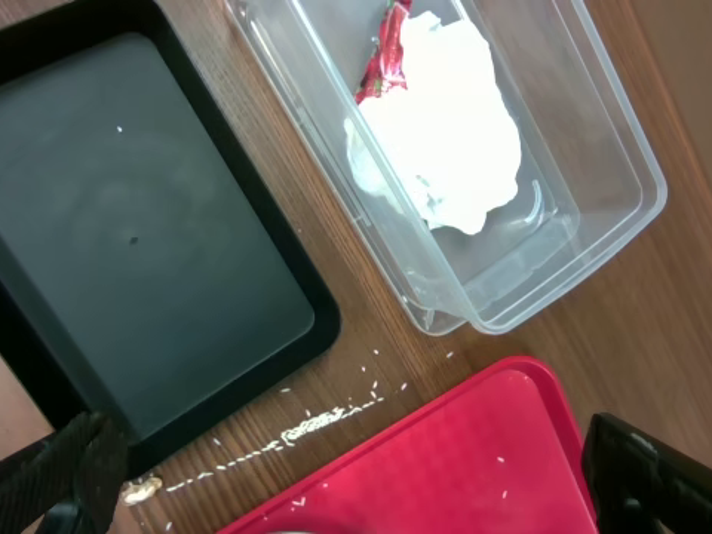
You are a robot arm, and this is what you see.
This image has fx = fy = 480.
- Which side edge of the image, right or left, would the red tray located at (469, 469) reach first if pushed sideways along the shortest route out?
- Right.
- If air were blown at the red tray located at (469, 469) from the outside inward toward the photo's middle, which way would the red tray located at (469, 469) be pushed, right or left?
- Left.
